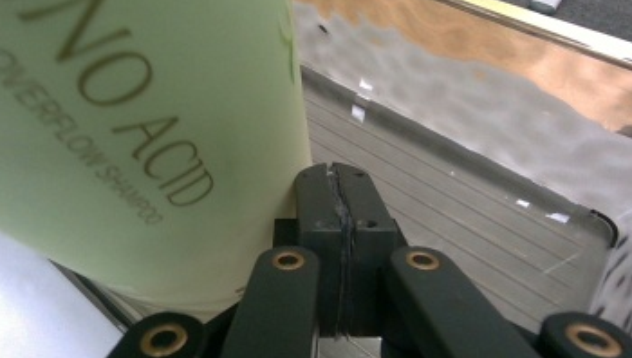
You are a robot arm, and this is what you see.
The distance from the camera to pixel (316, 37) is 0.208 m.
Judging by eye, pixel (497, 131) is 0.182 m from the camera.
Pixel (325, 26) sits 0.198 m from the camera.
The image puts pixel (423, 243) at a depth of 0.180 m.
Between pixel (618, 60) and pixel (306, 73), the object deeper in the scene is pixel (306, 73).
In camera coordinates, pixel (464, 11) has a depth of 0.147 m.
